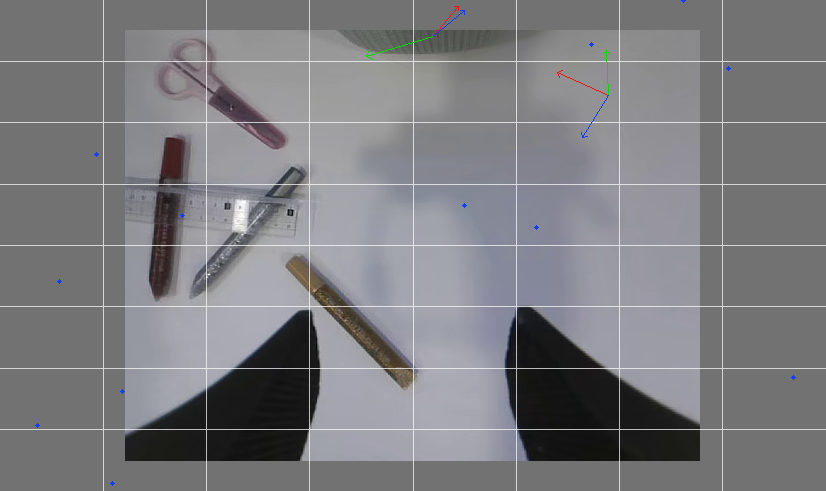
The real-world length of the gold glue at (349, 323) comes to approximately 13.1 cm.
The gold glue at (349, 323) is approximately 1.6 cm in width.
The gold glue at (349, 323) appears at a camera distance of 33.0 cm.
